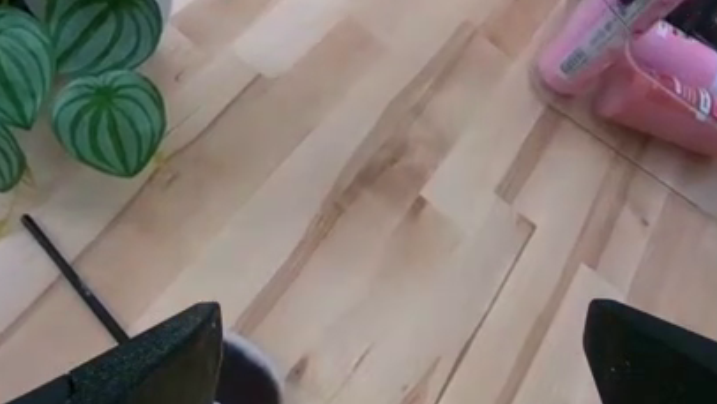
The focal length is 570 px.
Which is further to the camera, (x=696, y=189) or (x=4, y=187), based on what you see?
(x=696, y=189)

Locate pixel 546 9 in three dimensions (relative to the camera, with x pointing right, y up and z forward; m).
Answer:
(0.176, 0.180, 0.542)

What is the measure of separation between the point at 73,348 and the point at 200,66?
8.07 inches

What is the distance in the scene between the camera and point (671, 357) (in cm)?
8.0

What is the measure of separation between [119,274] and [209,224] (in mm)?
61

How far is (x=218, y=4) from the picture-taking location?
42.9 centimetres

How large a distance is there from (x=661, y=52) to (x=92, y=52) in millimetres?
426

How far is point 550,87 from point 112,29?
35.4 cm

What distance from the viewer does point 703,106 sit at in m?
0.479

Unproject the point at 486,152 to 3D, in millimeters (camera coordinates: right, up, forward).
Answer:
(100, 38, 451)

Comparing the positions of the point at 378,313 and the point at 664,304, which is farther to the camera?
the point at 664,304

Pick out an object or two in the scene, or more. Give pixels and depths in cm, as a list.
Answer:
- plant (48,43): 28.8 cm

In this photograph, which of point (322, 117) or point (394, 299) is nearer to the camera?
point (394, 299)

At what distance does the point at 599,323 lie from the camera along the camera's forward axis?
102mm

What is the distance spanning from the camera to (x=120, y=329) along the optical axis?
315mm

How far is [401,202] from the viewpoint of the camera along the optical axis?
0.408 meters

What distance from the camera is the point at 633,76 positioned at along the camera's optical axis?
1.520 ft

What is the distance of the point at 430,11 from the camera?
1.620 feet
